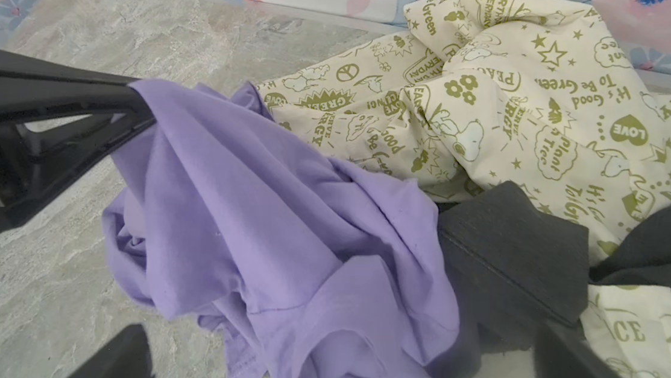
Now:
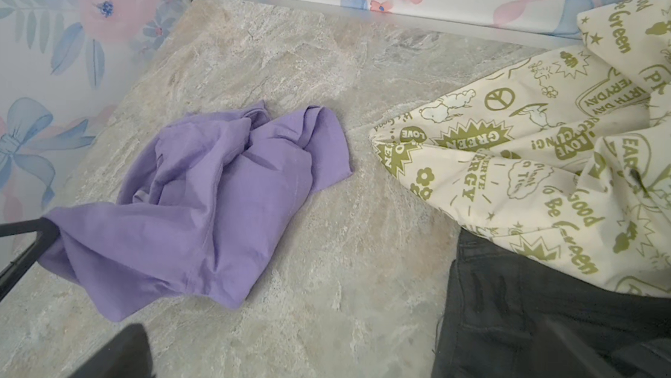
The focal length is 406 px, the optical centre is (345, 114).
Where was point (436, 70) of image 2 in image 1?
[299, 50]
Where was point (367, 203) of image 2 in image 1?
hidden
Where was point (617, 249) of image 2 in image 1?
[414, 169]
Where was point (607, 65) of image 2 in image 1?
[424, 46]
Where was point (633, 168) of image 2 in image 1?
[419, 107]
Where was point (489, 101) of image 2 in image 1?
[339, 74]
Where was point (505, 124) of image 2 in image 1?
[350, 92]
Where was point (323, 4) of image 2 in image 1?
out of view
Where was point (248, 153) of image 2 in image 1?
hidden
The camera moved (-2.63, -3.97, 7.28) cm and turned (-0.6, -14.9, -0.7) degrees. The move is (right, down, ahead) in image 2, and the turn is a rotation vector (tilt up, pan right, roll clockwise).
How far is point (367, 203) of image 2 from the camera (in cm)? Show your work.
Match in image 1: hidden, so can't triangulate
Depth ~ 44.1 cm
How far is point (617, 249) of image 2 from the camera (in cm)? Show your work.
Match in image 1: (414, 169)
Lens distortion: small, but non-square pixels can throw off triangulation
Depth ~ 26.7 cm
